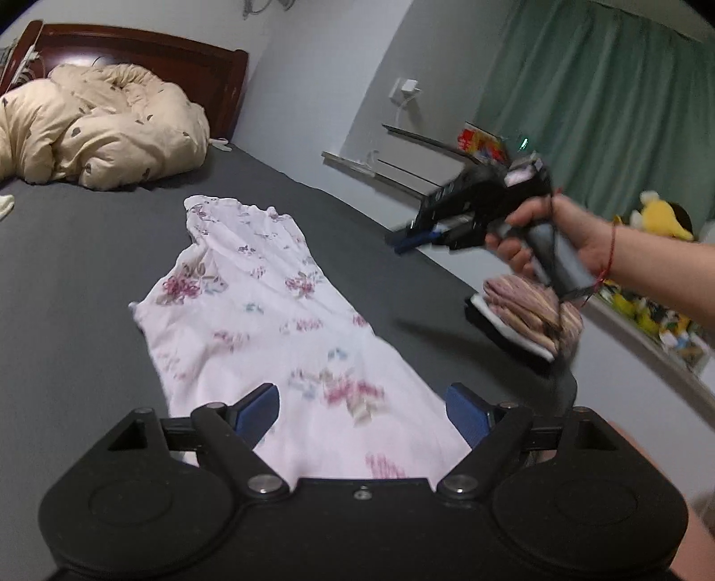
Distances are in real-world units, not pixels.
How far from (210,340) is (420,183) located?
708 mm

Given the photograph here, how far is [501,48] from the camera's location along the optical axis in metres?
1.137

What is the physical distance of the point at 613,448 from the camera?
65mm

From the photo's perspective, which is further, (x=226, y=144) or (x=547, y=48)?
(x=226, y=144)

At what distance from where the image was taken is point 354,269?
0.593 m

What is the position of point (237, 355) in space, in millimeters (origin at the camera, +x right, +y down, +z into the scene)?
(-106, 41, 267)

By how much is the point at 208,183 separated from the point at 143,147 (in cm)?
25.2

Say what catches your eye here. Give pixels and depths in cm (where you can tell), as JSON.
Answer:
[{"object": "pale pink flowered garment", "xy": [277, 321], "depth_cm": 35.3}, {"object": "beige duvet", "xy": [98, 134]}, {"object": "green curtain", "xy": [603, 103], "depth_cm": 92.0}, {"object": "dark grey bed sheet", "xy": [66, 285]}]

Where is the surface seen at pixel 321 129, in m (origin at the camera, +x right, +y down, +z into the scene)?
(-0.157, -0.672, 1.138)

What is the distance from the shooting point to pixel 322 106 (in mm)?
1132

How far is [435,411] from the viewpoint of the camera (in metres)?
0.243

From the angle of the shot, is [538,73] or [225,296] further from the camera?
[538,73]

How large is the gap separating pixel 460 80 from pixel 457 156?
0.785 meters

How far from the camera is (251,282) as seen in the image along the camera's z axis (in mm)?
401

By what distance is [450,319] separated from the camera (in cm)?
56.7

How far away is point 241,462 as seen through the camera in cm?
6.6

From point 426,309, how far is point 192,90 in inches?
68.16
